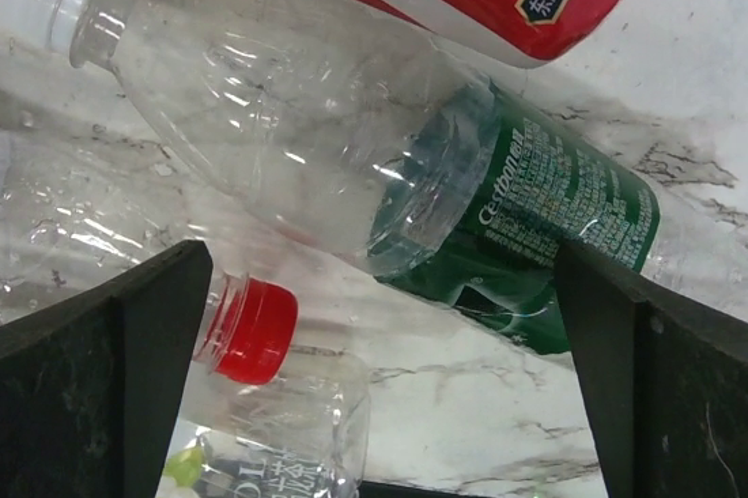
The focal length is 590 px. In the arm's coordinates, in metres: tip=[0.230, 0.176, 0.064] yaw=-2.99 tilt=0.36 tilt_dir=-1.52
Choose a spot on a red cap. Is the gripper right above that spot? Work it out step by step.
Red cap: at (261, 319)
Spot straight below the gripper: (377, 252)
Offset right in the image ≈ -0.037 m
Offset up in the image ≈ -0.037 m
Image right, in the arm's axes = (cos(yaw), sin(yaw)) = (cos(-2.99), sin(-2.99)) = (-0.989, -0.151)
Image up, in the arm's axes = (-sin(yaw), cos(yaw)) = (0.151, -0.989)
Move = offset right × image right + offset up × image up = -0.037 × (-0.989, -0.151) + (-0.037) × (0.151, -0.989) = (0.031, 0.042) m
Goal = tip + move = (0.230, 0.176) + (0.031, 0.042) = (0.261, 0.218) m
Distance to move = √(0.031² + 0.042²) = 0.052 m
Lined up (within 0.02 m)? 0.052 ≥ 0.02, so no
